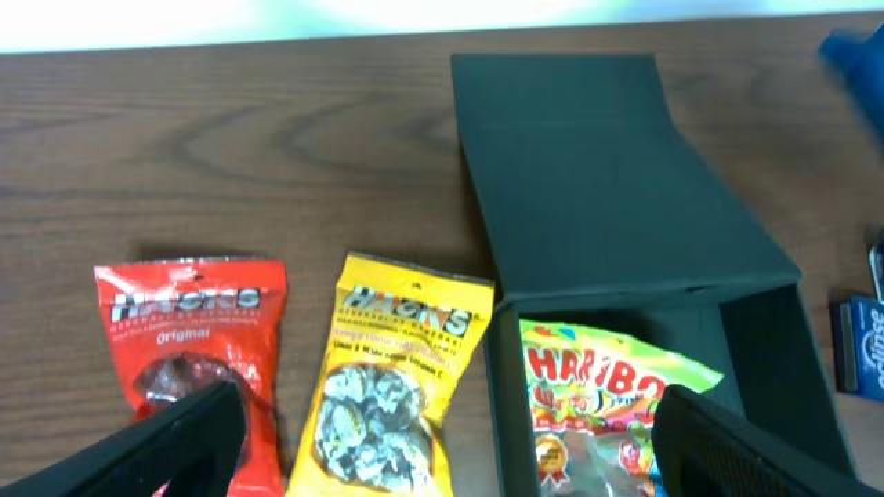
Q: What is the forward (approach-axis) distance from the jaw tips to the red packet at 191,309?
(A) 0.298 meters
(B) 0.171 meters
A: B
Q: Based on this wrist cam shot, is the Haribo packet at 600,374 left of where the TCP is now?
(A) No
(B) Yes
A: A
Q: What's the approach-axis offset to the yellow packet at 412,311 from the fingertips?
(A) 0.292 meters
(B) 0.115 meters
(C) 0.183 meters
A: C
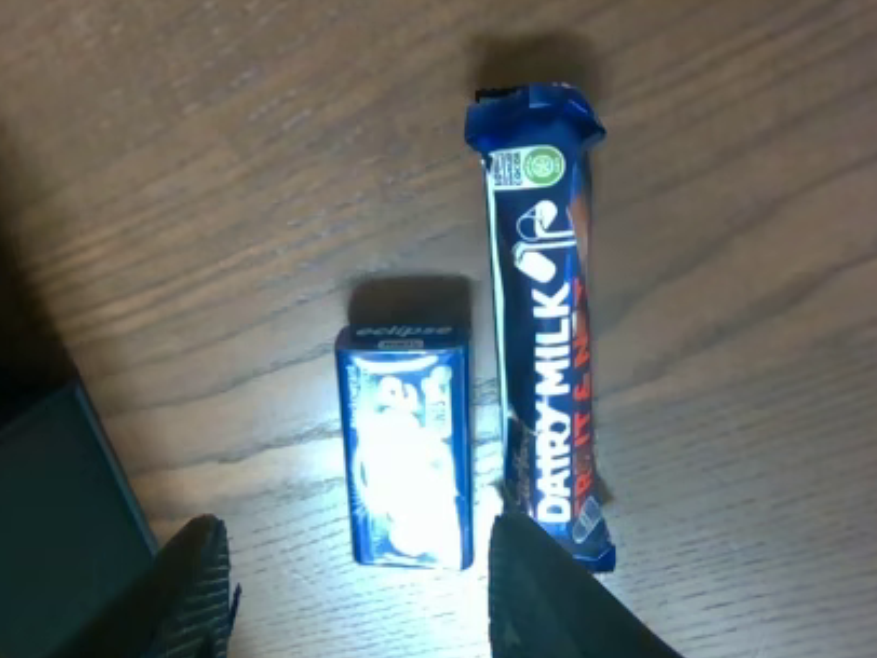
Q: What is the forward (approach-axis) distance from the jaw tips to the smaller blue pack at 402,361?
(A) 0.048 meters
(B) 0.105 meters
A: B
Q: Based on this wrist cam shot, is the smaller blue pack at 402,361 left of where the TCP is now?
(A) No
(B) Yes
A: A
